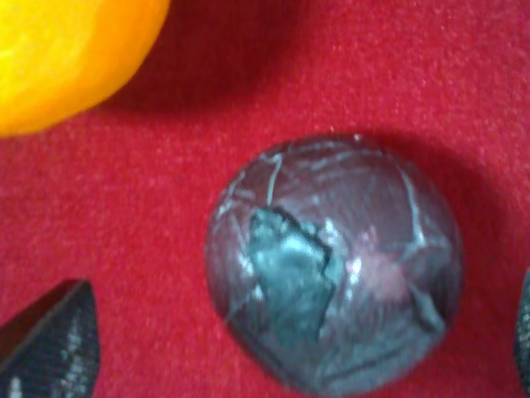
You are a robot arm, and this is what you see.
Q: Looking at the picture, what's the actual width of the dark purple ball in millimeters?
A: 56 mm
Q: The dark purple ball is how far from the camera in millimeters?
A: 115 mm
